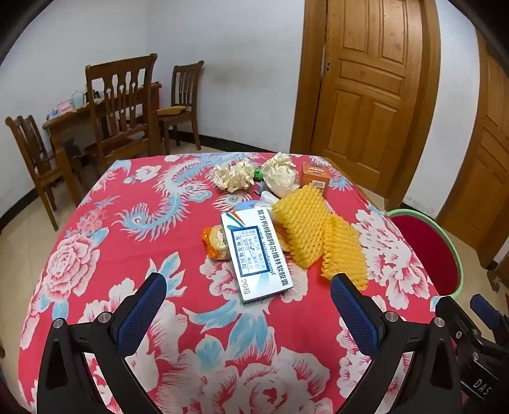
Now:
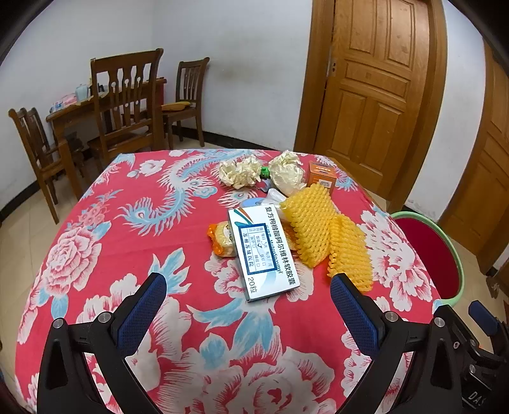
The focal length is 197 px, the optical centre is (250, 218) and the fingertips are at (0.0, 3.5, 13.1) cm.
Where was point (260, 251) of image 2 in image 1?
[253, 253]
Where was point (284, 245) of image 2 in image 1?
[276, 246]
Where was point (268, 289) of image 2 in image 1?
[262, 291]
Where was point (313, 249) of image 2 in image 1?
[306, 250]
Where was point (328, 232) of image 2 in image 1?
[321, 232]
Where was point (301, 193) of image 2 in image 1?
[293, 194]
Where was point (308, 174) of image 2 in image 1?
[302, 176]
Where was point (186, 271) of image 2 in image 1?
[182, 275]
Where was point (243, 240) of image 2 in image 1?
[235, 243]
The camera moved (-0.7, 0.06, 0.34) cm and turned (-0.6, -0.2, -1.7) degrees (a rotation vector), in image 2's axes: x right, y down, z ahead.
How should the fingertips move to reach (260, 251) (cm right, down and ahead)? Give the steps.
Match in image 1: (253, 253)
Lens distortion: small
Without the rotation = (253, 253) rotated by (0.6, 0.2, 1.7) degrees = (253, 251)
Shift in x = 253 - 260 = -7 px, too small to triangulate
Estimated depth: about 18.0 cm
Right of the camera = (x - centre x) * depth / focal length = (260 - 250) * 18.0 / 197 = 0.9 cm
Down from the camera = (y - centre y) * depth / focal length = (251 - 218) * 18.0 / 197 = 3.0 cm
From the fingertips = (right, down, depth) - fingertips = (0.9, 3.0, 18.0) - (0.0, 3.5, 13.1) = (0.9, -0.5, 4.9) cm
Would closing now pinch that exact spot? no
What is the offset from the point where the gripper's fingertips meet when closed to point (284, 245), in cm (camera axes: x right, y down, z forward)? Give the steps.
Match in image 1: (276, 246)
Lens distortion: small
Without the rotation = (276, 246) rotated by (0.6, 0.2, 1.7) degrees = (276, 245)
Shift in x = 276 - 284 = -8 px, too small to triangulate
Estimated depth: about 18.6 cm
Right of the camera = (x - centre x) * depth / focal length = (284 - 250) * 18.6 / 197 = 3.2 cm
Down from the camera = (y - centre y) * depth / focal length = (245 - 218) * 18.6 / 197 = 2.5 cm
From the fingertips = (right, down, depth) - fingertips = (3.2, 2.5, 18.6) - (0.0, 3.5, 13.1) = (3.2, -1.0, 5.5) cm
Would closing now pinch that exact spot? no
